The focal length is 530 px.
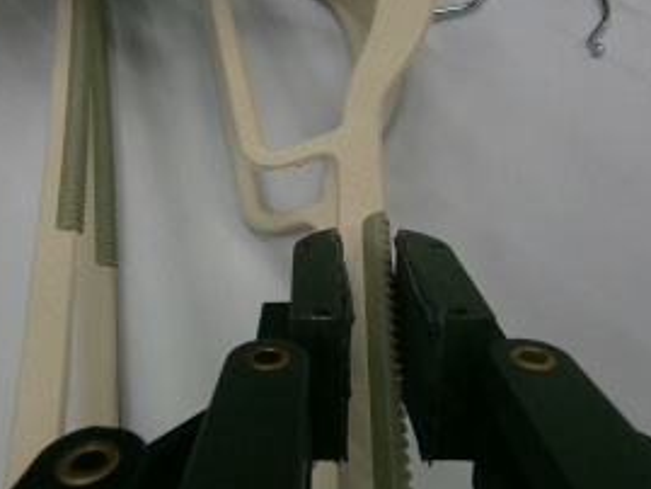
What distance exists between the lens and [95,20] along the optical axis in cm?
21.4

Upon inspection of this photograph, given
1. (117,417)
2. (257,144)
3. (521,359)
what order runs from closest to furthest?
(521,359) → (117,417) → (257,144)

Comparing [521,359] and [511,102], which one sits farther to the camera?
[511,102]

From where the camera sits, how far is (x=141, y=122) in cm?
19.6

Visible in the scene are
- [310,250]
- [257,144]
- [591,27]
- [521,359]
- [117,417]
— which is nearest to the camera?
[521,359]

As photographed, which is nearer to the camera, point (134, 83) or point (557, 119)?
point (557, 119)

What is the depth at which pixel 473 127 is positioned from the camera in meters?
0.184

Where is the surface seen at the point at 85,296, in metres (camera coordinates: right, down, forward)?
(-0.076, 0.016, 0.165)

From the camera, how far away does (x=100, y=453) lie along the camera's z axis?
0.190 feet

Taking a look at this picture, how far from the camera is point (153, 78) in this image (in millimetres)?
204

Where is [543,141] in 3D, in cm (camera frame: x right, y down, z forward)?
(7.4, -3.5, 17.9)

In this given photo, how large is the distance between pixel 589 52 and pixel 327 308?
0.172 meters

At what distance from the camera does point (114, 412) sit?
14.4cm

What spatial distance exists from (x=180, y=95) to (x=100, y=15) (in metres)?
0.058

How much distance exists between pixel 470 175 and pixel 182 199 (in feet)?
0.321

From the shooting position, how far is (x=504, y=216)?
0.169 m

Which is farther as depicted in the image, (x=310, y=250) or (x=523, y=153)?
(x=523, y=153)

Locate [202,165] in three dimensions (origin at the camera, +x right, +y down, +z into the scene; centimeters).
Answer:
(-4.4, -2.8, 18.6)

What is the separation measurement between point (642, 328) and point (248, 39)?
172 mm

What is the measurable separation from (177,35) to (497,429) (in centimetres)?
20.1

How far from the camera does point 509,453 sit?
61 mm

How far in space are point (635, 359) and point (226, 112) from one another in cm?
15.3

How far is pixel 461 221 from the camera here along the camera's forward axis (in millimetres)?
169
